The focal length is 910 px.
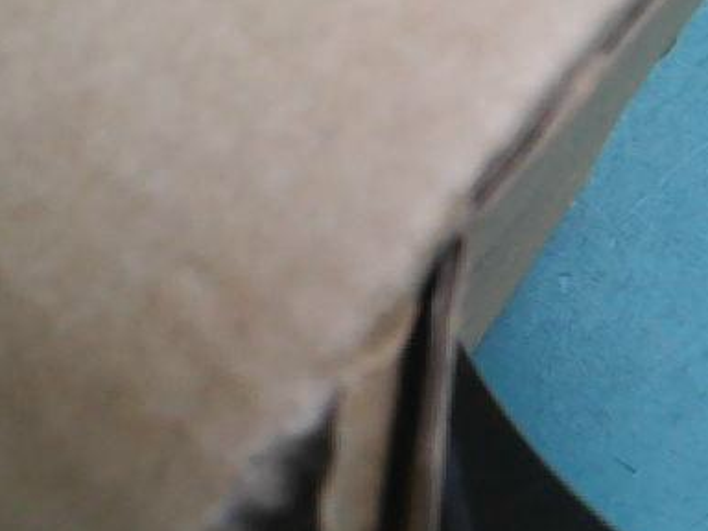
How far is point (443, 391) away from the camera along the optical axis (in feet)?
0.331

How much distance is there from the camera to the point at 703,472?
242mm

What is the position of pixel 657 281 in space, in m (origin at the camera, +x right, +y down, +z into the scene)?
(0.082, 0.004, 0.248)

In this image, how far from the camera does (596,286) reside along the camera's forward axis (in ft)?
0.818

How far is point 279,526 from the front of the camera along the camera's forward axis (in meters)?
0.077

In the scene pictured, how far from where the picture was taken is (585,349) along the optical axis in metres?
0.248

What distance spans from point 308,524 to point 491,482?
0.018 metres

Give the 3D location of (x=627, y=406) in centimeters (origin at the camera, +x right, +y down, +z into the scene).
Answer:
(7.2, 3.7, 24.5)

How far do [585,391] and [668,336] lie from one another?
2.7 centimetres

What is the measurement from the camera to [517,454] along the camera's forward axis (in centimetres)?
9.1

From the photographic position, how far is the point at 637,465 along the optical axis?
0.244m

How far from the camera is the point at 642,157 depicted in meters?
0.253

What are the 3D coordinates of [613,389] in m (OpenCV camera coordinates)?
(0.068, 0.032, 0.246)

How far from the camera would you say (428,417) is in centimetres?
9.7
